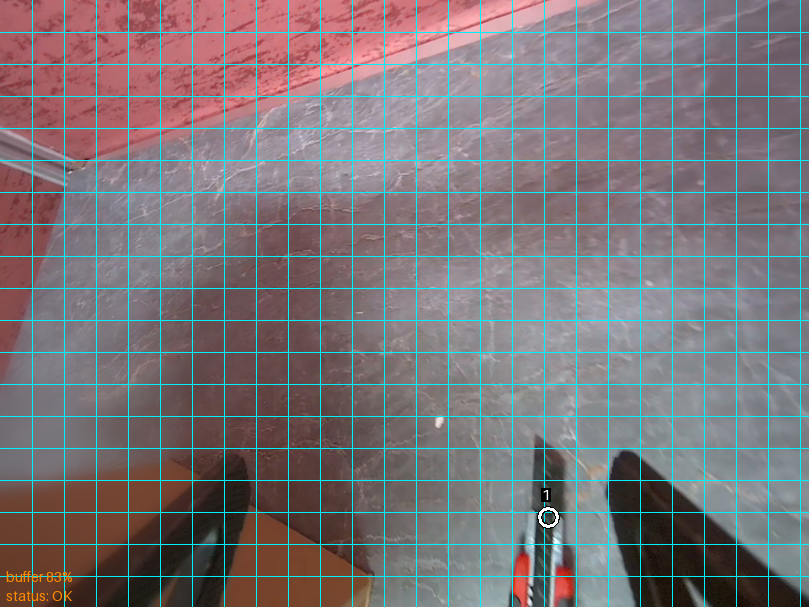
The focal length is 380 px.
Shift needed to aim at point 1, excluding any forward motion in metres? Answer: right by 0.069, down by 0.117
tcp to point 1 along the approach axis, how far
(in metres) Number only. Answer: 0.060
